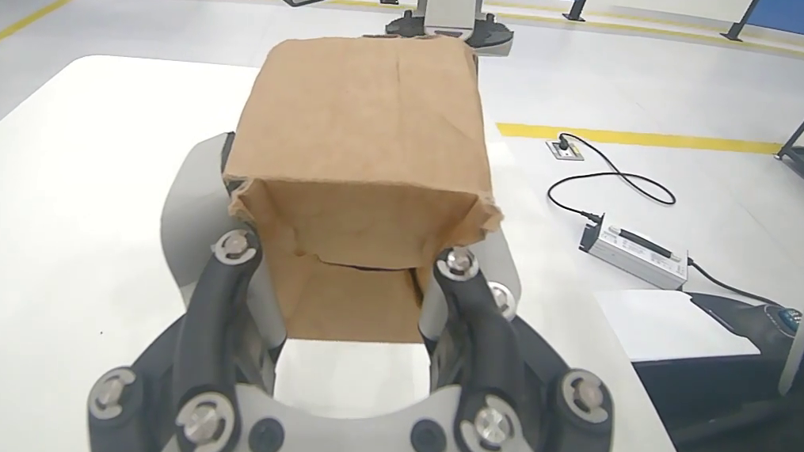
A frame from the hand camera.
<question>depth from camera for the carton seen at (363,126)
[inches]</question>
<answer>Roughly 4.2 in from the viewpoint.</answer>
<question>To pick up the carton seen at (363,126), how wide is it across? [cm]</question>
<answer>About 6.7 cm.</answer>
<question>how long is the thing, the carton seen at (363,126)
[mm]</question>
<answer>around 103 mm</answer>
